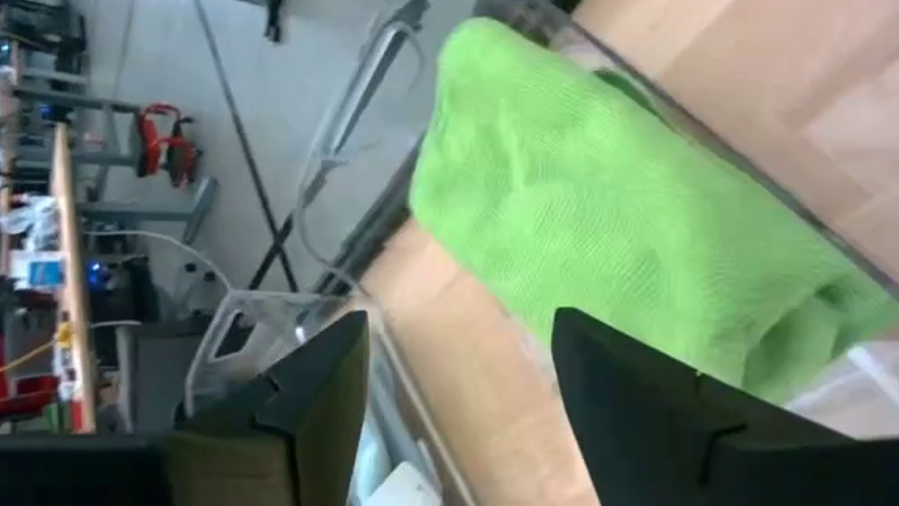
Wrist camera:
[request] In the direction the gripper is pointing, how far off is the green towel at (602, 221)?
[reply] 6.4 cm.
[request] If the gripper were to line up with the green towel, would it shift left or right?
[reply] Right.
